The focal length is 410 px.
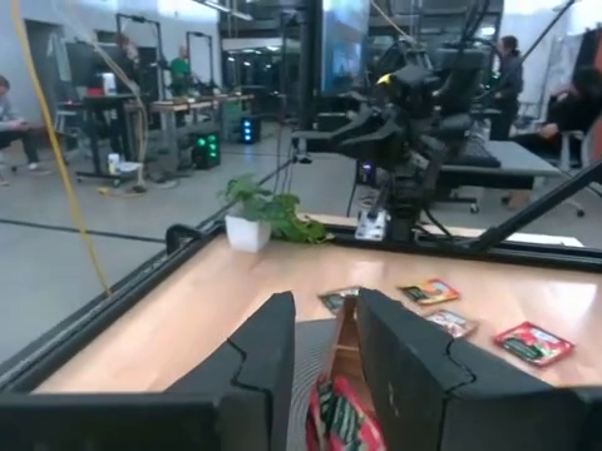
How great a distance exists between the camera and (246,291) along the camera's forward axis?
0.614 meters

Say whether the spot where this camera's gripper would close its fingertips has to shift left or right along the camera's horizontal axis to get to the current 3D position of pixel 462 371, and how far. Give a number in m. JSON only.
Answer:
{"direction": "right", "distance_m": 0.019}

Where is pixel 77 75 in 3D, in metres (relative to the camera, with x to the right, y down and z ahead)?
(-2.242, -1.501, 3.961)

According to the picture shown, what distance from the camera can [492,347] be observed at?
0.497 meters

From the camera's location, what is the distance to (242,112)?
512.7 cm

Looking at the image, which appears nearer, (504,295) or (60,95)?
(504,295)

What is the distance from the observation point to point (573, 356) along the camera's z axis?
0.485 m

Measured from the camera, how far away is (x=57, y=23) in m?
4.349

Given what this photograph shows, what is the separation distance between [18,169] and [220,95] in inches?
105.67

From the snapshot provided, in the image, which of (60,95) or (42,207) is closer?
(42,207)

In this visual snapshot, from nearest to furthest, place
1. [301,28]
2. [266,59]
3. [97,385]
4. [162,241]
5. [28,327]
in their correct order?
[97,385] → [301,28] → [28,327] → [162,241] → [266,59]

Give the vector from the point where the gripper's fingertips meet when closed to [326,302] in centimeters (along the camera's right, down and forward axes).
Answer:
(3.1, 9.2, 48.1)

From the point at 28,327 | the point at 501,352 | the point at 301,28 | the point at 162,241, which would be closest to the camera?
the point at 501,352

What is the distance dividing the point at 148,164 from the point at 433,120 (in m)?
4.665

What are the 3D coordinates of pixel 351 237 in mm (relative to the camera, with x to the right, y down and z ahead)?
(96, 23, 784)

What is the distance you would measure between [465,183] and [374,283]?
72.1cm

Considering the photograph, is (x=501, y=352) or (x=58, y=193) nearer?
(x=501, y=352)

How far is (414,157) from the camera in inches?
20.65

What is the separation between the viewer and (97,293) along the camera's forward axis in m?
2.211

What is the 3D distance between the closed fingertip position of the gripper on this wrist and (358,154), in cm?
42.2

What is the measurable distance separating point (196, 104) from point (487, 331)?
4.622 meters

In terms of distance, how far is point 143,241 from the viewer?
116.14 inches

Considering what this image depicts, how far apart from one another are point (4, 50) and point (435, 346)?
6.054 meters

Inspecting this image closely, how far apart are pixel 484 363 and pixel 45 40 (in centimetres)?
552.8

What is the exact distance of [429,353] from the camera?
68mm

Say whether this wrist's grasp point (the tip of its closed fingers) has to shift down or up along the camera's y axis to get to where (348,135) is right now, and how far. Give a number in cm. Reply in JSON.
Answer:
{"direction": "up", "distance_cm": 13.5}

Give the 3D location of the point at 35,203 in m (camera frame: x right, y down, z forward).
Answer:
(-2.542, -0.211, 3.764)
